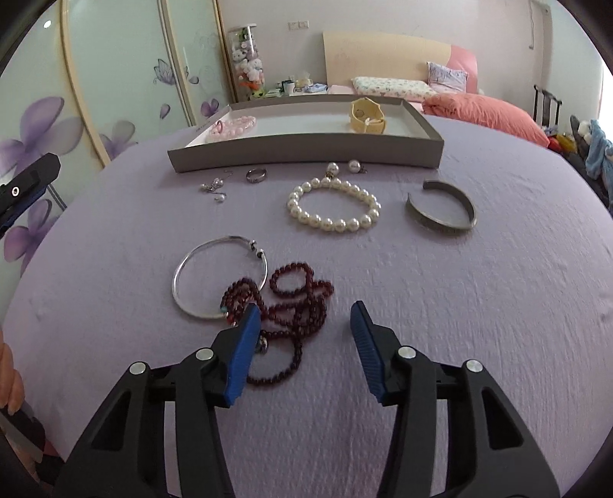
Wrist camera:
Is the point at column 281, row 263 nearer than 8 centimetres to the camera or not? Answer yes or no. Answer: no
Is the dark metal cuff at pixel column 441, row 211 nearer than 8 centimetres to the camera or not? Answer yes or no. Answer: no
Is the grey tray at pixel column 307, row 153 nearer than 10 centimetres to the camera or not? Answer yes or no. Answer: no
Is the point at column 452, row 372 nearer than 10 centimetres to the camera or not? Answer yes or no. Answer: yes
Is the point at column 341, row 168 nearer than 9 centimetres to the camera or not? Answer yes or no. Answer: no
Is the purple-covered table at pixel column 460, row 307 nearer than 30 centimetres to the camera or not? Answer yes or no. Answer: yes
